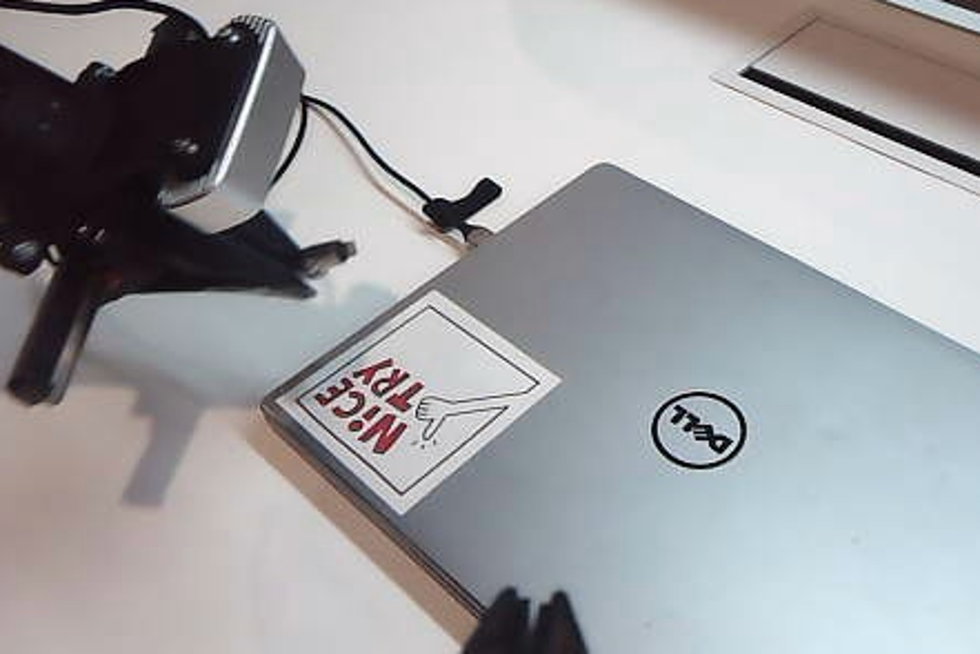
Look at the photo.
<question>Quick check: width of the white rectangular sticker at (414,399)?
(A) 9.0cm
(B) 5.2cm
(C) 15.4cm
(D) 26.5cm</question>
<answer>A</answer>
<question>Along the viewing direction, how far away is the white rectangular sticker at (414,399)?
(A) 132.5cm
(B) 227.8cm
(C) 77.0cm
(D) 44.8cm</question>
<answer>D</answer>
